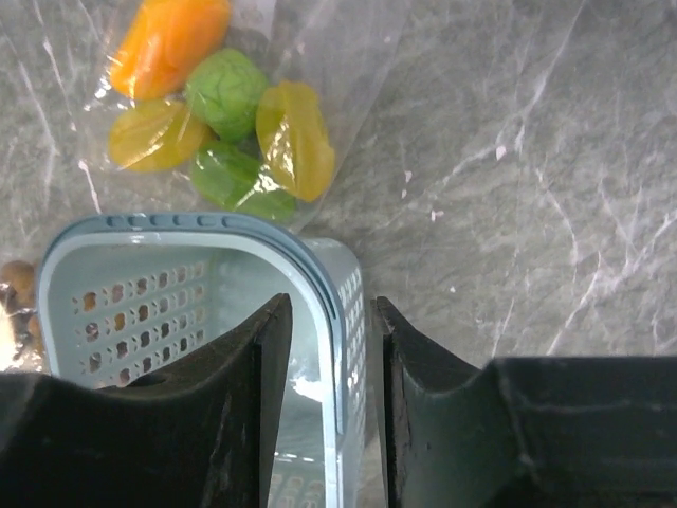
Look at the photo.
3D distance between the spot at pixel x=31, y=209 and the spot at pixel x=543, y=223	53.1 cm
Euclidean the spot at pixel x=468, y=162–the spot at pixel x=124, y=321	30.3 cm
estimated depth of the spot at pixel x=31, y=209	46.1 cm
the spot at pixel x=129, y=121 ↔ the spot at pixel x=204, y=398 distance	36.7 cm
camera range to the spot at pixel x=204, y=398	6.5 cm
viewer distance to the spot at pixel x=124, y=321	31.6 cm
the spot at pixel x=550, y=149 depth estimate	33.4 cm
